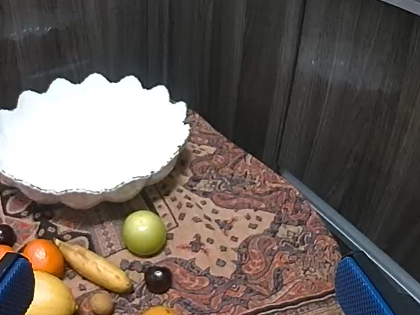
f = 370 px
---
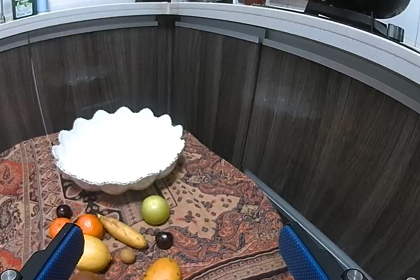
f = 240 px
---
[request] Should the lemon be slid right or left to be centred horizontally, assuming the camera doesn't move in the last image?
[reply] right
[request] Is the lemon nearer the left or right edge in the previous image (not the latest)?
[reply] left
